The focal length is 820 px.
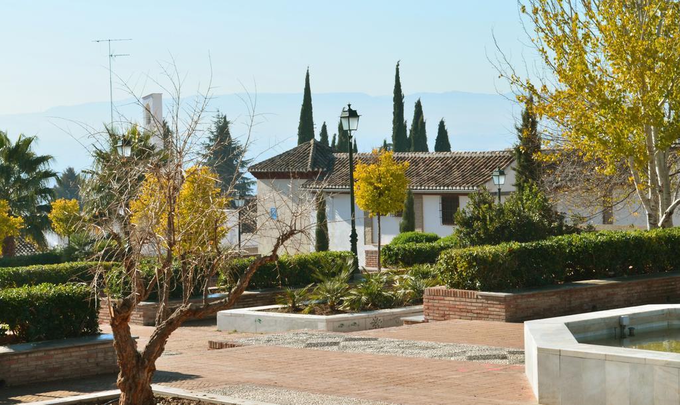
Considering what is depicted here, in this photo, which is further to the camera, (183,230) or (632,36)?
(632,36)

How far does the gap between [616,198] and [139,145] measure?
16708 millimetres

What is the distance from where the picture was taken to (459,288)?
14844 mm

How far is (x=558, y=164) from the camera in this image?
30.5m

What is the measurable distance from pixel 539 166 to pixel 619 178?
7.84 metres

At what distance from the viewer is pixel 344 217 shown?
40.2 meters

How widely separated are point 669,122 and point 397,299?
278 inches

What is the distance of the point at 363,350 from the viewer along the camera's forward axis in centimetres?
1159

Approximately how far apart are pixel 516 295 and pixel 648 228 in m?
8.12

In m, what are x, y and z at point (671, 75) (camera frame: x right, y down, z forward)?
(6.91, -2.65, 17.00)

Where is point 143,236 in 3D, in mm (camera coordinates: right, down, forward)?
(-1683, 287, 6980)

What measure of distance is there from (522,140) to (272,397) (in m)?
28.7

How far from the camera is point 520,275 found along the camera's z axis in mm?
14797

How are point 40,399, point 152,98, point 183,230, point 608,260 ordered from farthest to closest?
point 152,98, point 608,260, point 40,399, point 183,230

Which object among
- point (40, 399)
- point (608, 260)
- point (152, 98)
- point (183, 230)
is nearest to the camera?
point (183, 230)

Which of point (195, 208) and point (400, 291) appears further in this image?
point (400, 291)

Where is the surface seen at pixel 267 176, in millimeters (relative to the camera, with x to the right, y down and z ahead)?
(-3894, -1369, 43719)

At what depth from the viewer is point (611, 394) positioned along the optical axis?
7.46 m

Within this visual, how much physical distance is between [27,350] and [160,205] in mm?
3721

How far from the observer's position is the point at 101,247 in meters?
24.4

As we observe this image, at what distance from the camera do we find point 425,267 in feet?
60.8

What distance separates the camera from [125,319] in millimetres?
7316
